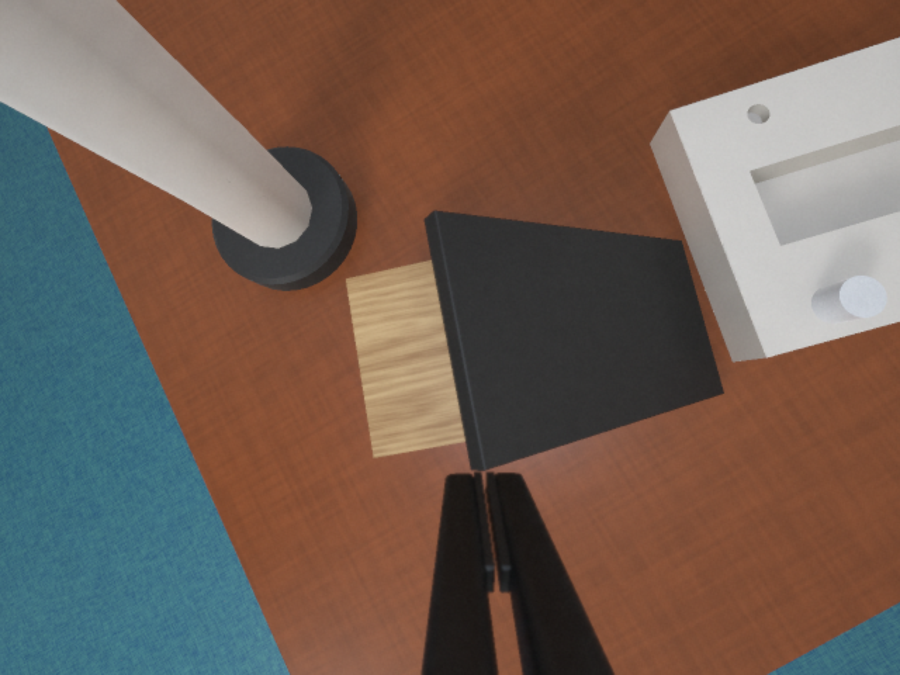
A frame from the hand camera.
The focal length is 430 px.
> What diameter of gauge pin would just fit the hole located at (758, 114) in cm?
1.1
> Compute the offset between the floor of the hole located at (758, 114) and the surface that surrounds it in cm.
0.7
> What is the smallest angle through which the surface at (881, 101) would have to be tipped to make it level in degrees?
0
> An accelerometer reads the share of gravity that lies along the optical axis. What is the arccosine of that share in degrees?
10
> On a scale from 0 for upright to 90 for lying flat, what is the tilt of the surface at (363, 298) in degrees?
90
